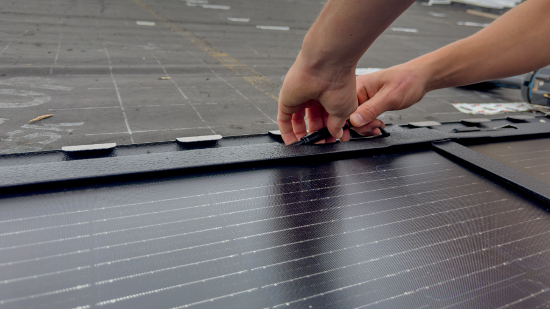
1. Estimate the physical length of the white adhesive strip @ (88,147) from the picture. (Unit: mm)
66 mm
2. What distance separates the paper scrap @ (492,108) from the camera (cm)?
113.5 cm
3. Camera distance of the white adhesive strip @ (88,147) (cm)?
50.3 cm
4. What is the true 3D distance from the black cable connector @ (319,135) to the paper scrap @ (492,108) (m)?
0.765 m
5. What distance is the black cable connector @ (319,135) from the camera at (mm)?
589 mm
